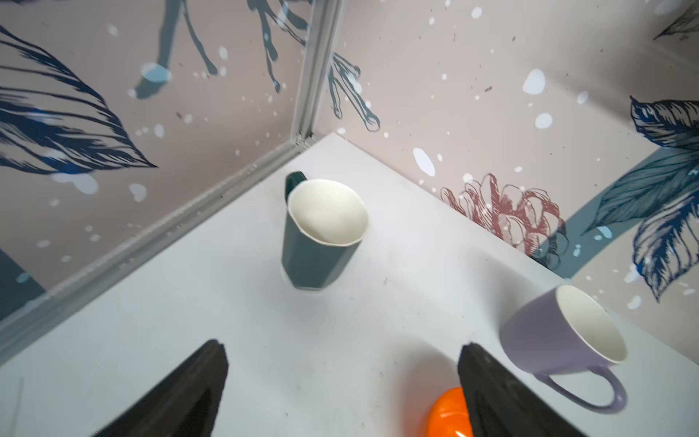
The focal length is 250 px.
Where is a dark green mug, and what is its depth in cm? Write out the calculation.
Position in the image: (326, 210)
Edge pixels: (323, 287), (328, 180)
Span in pixels = √((328 - 323)² + (287 - 180)²) = 107 px
Physical span ≈ 11.1 cm
Depth = focal length · physical span / span in pixels = 250 · 11.1 / 107 = 25.9 cm
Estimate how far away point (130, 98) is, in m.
0.245
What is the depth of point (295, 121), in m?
0.536
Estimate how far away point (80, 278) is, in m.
0.268
